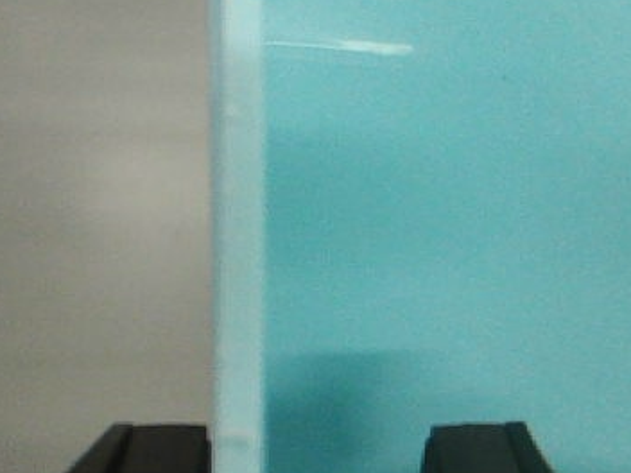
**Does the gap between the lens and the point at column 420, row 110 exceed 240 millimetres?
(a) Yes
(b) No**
b

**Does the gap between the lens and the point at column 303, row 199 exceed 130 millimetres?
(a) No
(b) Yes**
b

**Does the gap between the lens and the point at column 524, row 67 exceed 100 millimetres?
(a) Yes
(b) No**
a

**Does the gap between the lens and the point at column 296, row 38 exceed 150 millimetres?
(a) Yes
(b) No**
a

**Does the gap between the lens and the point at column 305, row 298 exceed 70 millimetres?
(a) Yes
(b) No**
a

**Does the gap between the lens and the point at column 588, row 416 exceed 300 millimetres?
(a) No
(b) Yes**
a

